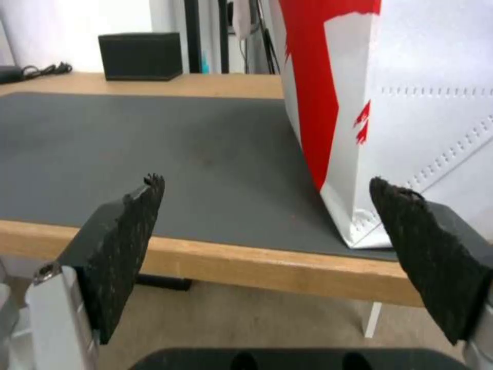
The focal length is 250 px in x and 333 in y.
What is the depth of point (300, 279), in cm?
22.8
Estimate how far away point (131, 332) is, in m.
1.012
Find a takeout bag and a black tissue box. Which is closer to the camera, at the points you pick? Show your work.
Takeout bag: at (387, 78), depth: about 17.8 cm
Black tissue box: at (149, 57), depth: about 71.4 cm
Comparison: 17.8 < 71.4
Closer to the camera: takeout bag
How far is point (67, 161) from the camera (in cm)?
34.8
